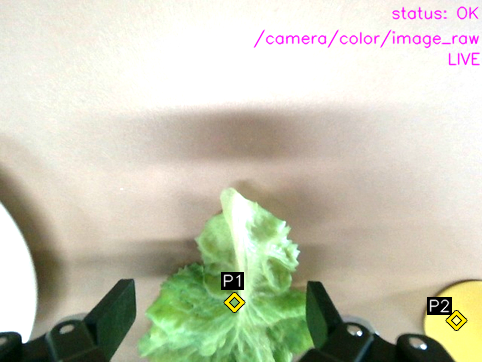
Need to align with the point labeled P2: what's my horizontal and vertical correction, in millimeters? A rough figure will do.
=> right 147 millimeters and down 31 millimeters
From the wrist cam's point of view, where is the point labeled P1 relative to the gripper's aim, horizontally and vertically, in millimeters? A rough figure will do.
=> right 6 millimeters and down 22 millimeters
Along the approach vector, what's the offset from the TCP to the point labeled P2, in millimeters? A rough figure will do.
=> 16 millimeters
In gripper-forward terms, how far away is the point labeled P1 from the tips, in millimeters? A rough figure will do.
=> 23 millimeters
